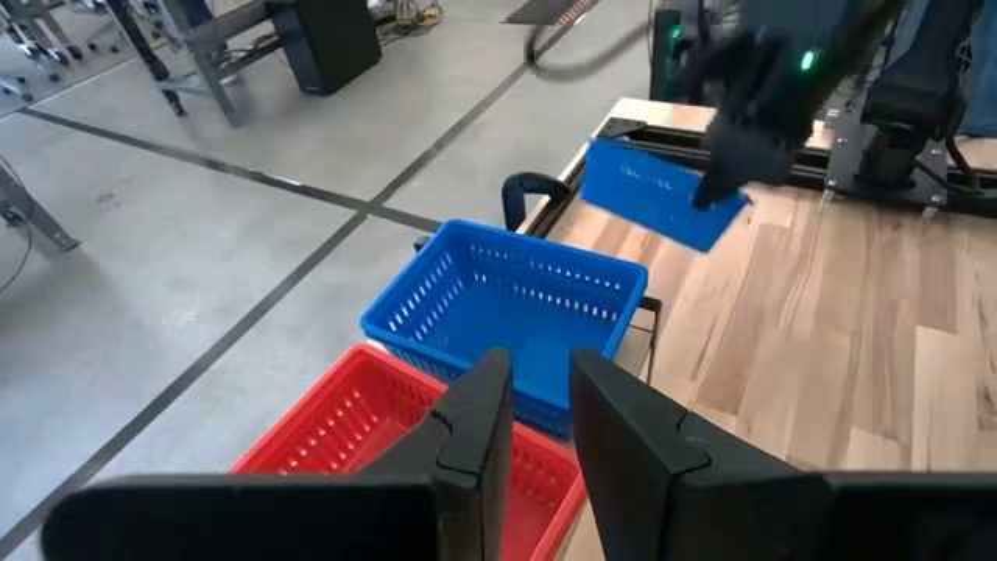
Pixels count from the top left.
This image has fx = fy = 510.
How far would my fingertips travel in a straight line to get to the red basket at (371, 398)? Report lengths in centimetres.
22.7 centimetres
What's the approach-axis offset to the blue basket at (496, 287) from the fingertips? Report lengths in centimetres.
27.6 centimetres
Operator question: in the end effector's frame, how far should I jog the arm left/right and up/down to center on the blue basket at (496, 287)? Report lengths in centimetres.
left: 1.6 centimetres, down: 8.2 centimetres
